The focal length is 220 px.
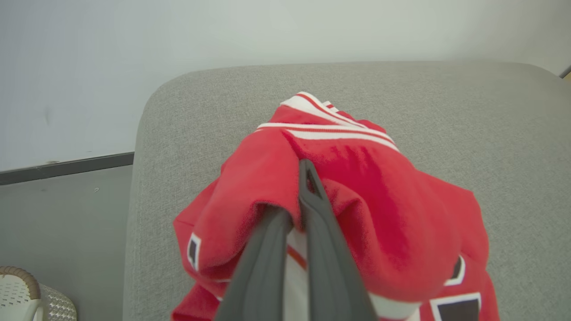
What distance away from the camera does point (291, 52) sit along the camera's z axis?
41.8cm

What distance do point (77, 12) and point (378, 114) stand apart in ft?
1.43

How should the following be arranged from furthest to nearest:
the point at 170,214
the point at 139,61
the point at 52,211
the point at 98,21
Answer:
the point at 52,211
the point at 139,61
the point at 98,21
the point at 170,214

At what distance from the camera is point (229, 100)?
21.5 cm

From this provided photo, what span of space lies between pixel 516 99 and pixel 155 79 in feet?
1.87

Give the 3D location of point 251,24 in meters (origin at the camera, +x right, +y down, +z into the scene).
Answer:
(-0.059, -0.225, 0.361)

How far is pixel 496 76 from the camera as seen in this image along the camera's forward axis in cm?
29.9

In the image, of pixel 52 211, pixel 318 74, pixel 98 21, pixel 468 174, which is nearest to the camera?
pixel 468 174

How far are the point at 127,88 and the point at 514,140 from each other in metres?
0.59

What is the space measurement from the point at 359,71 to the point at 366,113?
0.246 feet

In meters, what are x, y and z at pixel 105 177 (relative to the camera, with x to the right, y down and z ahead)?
(-0.446, 0.042, 0.525)

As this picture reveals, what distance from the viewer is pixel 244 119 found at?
0.656ft

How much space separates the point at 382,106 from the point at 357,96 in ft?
0.09

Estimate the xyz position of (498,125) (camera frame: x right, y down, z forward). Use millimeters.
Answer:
(235, -39, 238)

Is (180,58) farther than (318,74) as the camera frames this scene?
Yes

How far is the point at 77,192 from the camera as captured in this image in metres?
0.49

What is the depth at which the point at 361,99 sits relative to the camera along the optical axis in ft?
0.75

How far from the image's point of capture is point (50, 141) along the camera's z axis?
0.48 metres

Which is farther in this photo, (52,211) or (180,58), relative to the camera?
(52,211)

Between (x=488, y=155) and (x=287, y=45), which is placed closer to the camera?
(x=488, y=155)

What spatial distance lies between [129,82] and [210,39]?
18.1 centimetres

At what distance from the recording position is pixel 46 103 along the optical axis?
1.322 ft

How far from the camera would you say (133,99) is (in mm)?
441
